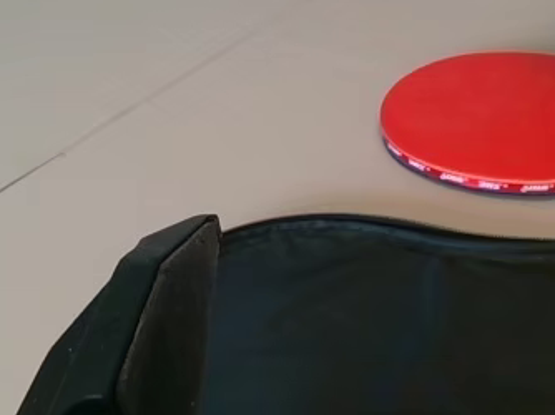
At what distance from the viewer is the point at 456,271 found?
12.64 inches

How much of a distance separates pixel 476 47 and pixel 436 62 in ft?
0.163

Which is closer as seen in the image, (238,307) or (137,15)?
(238,307)

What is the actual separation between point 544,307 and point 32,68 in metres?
0.466

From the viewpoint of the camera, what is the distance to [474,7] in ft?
1.792

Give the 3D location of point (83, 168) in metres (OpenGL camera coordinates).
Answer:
(-0.126, 0.026, -0.453)

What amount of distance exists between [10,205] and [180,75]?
169 mm

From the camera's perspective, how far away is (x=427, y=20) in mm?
541

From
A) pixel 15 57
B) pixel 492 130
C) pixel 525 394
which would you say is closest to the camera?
pixel 525 394

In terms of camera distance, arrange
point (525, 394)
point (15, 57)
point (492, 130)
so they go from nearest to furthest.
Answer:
point (525, 394)
point (492, 130)
point (15, 57)

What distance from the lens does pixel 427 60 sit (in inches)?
19.32

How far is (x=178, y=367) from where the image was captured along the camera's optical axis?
0.101m

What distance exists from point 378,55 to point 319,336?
27.5 centimetres

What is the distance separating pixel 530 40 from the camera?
1.611 ft

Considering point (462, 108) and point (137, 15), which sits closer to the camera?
point (462, 108)

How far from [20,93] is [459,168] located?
0.361 meters

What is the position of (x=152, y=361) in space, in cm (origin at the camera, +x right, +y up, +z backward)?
(-1.7, -2.1, -9.1)

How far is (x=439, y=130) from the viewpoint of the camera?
406 millimetres

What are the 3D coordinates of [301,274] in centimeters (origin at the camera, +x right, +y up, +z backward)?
(1.3, -3.5, -34.2)

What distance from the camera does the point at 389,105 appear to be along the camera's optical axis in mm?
438

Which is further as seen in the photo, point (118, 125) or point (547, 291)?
point (118, 125)

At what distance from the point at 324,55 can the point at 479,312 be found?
0.939 ft

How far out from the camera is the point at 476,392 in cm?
26.8
